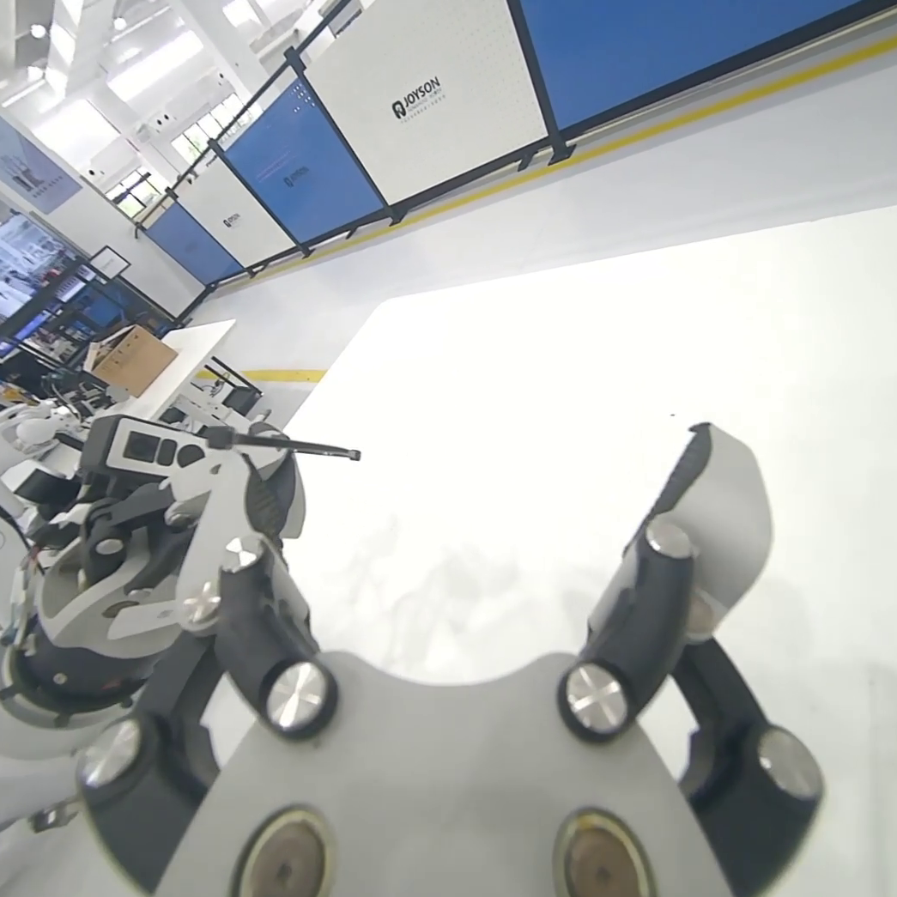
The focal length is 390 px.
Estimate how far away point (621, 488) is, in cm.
29.6
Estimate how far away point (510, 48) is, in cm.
188.4
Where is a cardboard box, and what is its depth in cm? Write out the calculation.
Position in the image: (132, 357)
Edge pixels: (108, 384), (147, 331)
Size in the image = sqrt((147 - 108)^2 + (384 - 331)^2) = 66 px
Real size: about 22.2 cm
Depth = focal length * real size / size in the image = 390 * 22.2 / 66 = 131.2 cm
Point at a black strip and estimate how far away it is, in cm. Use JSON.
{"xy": [560, 146], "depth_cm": 217.5}
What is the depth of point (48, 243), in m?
3.31
